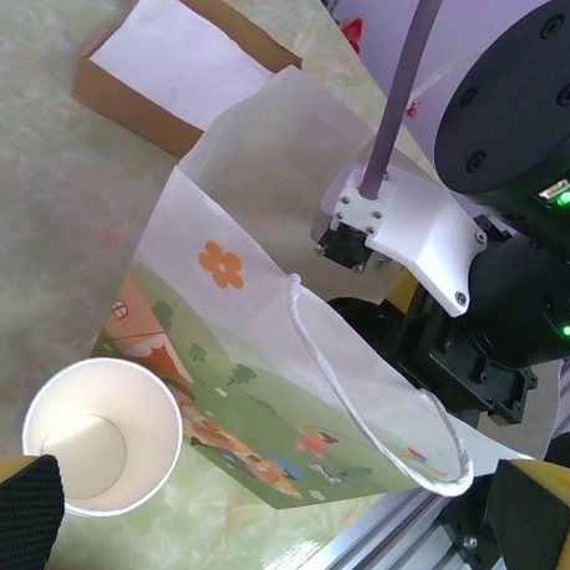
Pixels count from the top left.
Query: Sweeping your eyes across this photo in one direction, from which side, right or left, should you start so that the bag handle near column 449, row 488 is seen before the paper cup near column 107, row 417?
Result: right
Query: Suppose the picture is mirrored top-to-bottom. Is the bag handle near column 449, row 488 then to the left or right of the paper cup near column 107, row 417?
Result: right
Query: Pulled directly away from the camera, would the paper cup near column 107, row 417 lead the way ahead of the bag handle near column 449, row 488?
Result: yes
